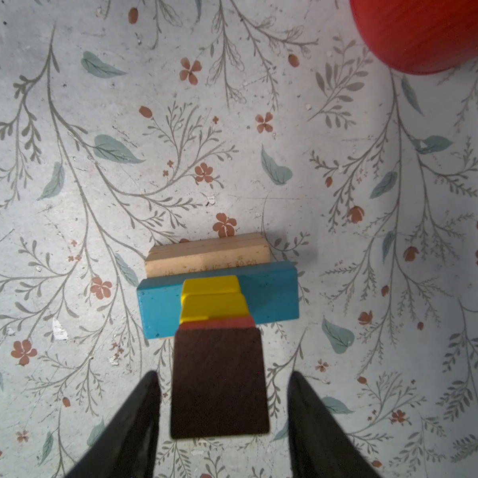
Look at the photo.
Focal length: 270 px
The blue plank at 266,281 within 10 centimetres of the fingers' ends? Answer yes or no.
Yes.
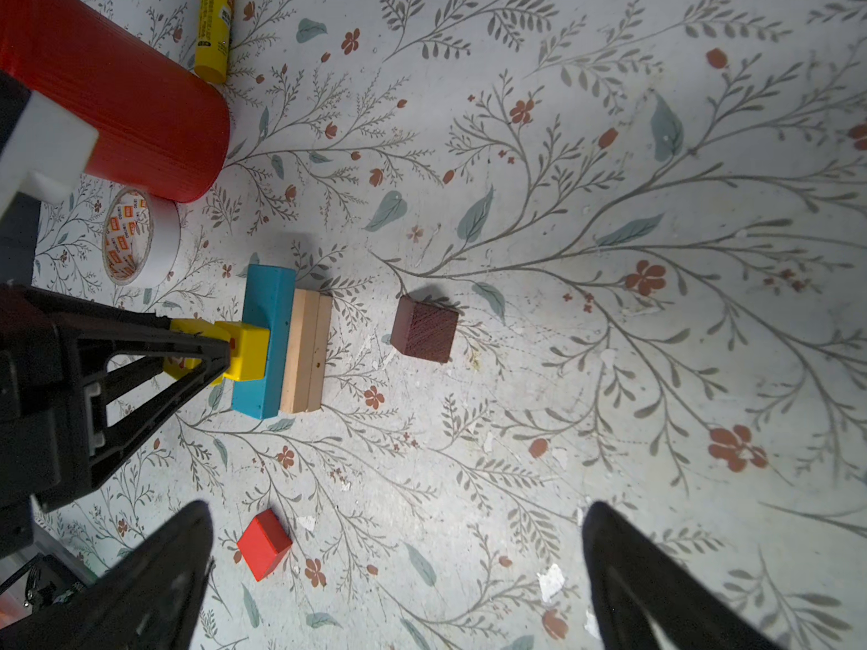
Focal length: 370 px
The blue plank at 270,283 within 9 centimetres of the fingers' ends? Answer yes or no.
No.
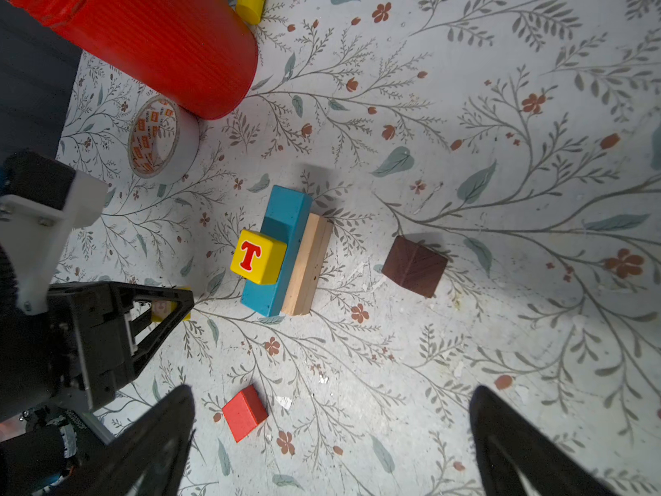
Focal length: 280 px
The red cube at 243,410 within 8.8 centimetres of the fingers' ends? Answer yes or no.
No.
